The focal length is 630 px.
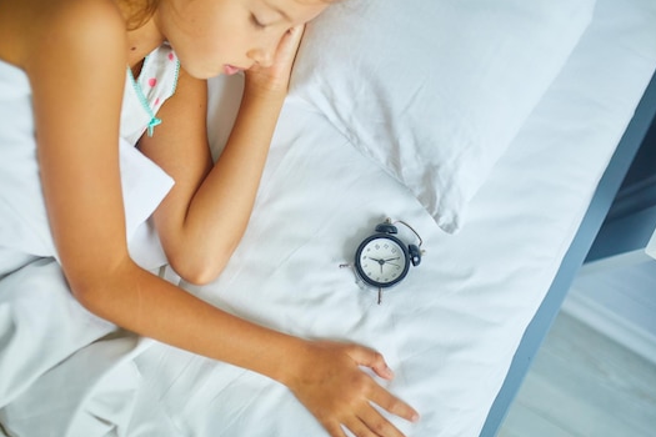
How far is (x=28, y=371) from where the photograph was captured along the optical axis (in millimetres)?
817

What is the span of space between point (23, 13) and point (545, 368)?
1.34 metres

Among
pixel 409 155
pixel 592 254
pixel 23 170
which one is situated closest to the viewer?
pixel 23 170

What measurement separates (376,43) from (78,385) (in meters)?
0.63

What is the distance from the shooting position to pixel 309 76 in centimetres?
97

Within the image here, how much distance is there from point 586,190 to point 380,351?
0.43m

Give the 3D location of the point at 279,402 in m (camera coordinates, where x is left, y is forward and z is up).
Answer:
(0.07, 0.89, -0.26)

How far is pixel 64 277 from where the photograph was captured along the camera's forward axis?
0.89m

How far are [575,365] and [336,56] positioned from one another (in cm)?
103

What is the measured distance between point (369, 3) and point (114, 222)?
482 millimetres

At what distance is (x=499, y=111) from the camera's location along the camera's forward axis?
90 cm

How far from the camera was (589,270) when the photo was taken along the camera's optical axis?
130 centimetres

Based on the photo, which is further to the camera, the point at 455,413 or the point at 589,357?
the point at 589,357

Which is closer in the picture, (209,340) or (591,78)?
(209,340)

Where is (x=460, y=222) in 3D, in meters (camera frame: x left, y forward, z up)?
(-0.20, 0.93, -0.01)

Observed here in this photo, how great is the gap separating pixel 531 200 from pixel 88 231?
0.66m

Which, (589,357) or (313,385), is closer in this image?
(313,385)

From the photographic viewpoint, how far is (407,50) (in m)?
0.91

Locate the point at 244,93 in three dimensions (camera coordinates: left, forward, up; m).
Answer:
(0.14, 1.02, 0.21)

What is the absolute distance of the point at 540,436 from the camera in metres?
1.45

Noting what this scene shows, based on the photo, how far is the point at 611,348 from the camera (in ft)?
5.15

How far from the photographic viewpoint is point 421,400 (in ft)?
2.95

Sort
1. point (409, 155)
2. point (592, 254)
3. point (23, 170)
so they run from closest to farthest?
point (23, 170), point (409, 155), point (592, 254)
